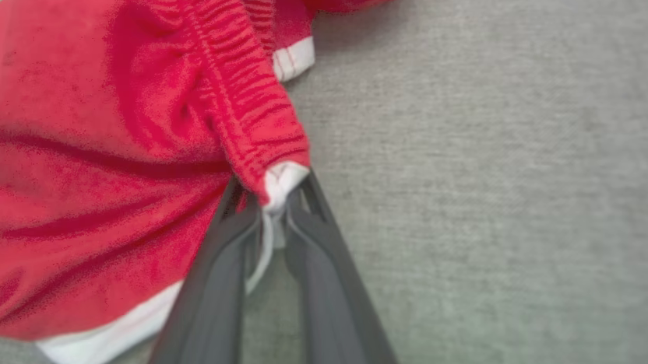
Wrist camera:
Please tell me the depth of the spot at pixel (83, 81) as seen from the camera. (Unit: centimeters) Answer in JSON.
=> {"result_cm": 8.5}
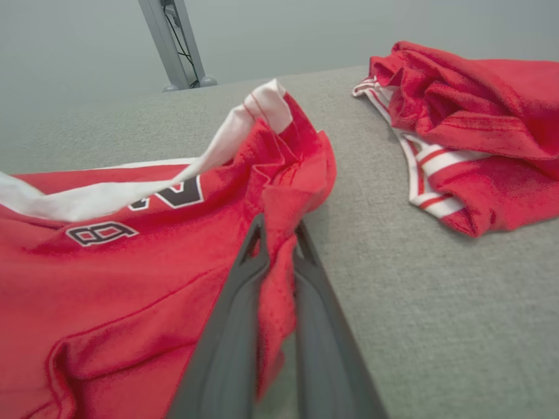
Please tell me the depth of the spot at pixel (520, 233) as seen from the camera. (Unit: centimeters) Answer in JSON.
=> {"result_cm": 13.7}
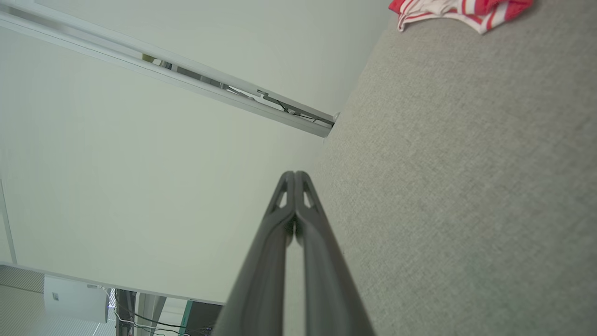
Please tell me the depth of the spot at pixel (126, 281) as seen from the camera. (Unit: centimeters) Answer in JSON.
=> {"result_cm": 105.2}
